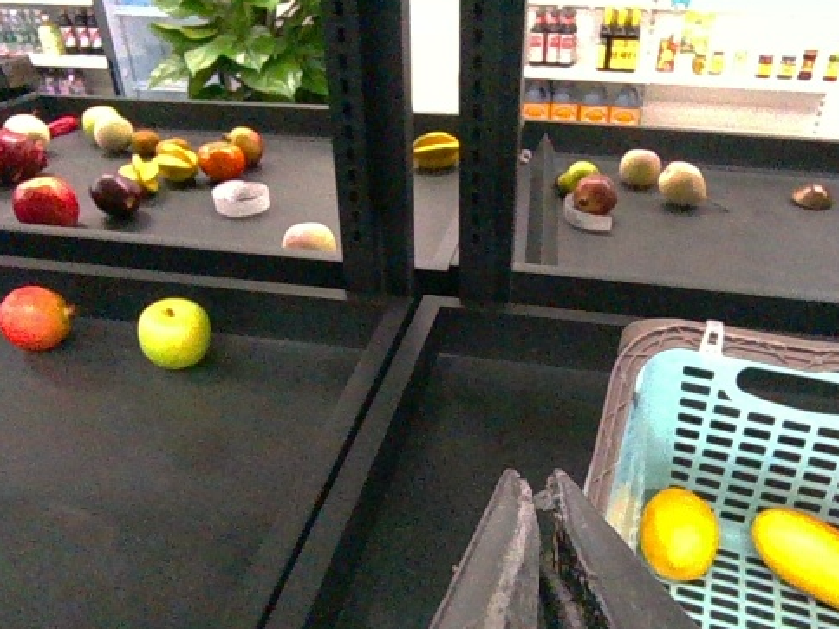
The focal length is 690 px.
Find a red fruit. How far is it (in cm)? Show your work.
Pixel: (35, 317)
Opposite edges: (9, 292), (60, 343)
Size in pixels = √((60 − 9)² + (343 − 292)²) = 72 px
Real size ≈ 8.7 cm
Depth = focal length × real size ÷ size in pixels = 690 × 8.7 ÷ 72 = 83.4 cm
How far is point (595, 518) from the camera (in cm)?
8.5
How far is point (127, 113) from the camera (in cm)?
163.4
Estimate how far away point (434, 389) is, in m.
0.81
